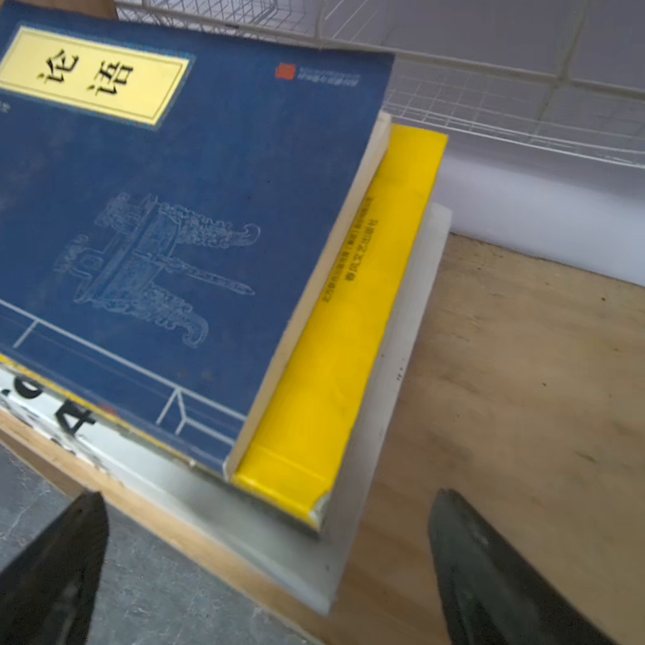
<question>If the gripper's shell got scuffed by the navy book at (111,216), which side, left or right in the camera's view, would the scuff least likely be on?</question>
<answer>right</answer>
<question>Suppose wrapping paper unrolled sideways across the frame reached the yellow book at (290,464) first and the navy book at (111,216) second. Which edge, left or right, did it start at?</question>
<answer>right</answer>
